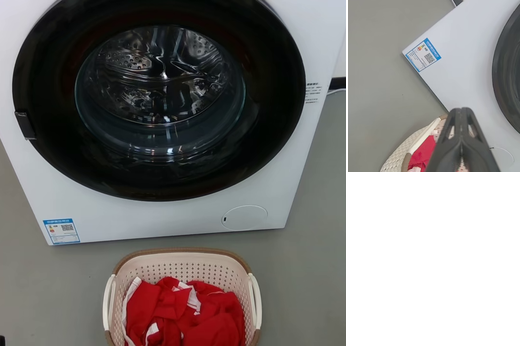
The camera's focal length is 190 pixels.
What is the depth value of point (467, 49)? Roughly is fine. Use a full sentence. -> From the look of it, point (467, 49) is 48cm from the camera.
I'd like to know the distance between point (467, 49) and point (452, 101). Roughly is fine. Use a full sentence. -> The direct distance between point (467, 49) and point (452, 101) works out to 18cm.
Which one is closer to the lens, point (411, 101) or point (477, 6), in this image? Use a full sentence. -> Of point (411, 101) and point (477, 6), the camera is closer to point (477, 6).
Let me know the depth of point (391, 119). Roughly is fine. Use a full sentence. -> Measured from the camera, point (391, 119) is 52cm away.
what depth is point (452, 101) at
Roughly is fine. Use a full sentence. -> Point (452, 101) has a depth from the camera of 59cm.
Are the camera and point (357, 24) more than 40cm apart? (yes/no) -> yes
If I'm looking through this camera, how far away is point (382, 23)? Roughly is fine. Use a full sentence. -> The distance between the lens and point (382, 23) is 63cm.
